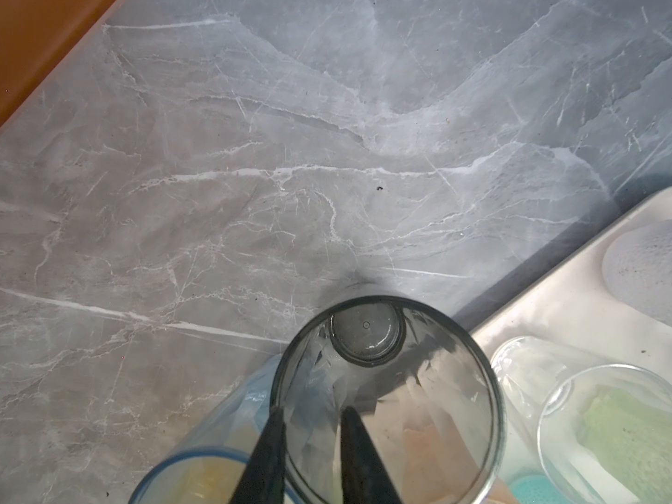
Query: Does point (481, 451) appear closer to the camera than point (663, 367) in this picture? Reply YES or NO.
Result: YES.
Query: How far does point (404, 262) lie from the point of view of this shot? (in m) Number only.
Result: 0.251
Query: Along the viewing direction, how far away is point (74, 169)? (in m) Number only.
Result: 0.264
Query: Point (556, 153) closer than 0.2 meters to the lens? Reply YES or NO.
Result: NO.
